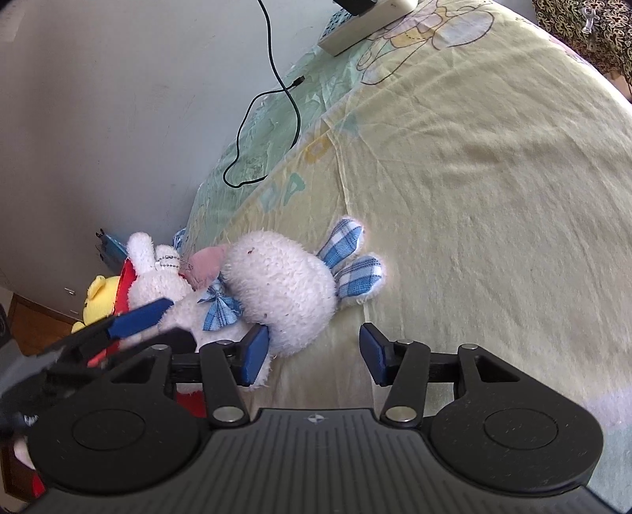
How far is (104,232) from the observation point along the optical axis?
0.94 meters

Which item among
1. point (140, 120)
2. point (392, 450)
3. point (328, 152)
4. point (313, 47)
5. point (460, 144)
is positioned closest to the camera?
point (392, 450)

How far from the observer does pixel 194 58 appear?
465 millimetres

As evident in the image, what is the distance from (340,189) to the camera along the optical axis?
23.4cm

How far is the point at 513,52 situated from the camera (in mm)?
129

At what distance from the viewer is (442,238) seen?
0.477 ft

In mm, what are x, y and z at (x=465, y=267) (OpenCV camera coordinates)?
(72, 5, 130)

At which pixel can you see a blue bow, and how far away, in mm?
[219,306], 153 mm

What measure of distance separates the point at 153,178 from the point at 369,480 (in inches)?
35.17

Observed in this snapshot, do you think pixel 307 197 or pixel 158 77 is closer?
pixel 307 197

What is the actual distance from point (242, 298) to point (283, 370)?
9.6 cm

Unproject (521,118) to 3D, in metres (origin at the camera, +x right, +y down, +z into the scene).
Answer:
(0.113, -0.076, 0.121)

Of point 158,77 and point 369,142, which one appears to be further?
point 158,77

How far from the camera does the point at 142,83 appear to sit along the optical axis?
48.8 centimetres

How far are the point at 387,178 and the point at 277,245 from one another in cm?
9.5

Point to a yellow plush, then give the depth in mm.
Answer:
(100,295), 274 mm

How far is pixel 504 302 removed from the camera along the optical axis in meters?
0.11

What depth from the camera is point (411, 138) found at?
0.612 feet

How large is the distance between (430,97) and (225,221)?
0.36m
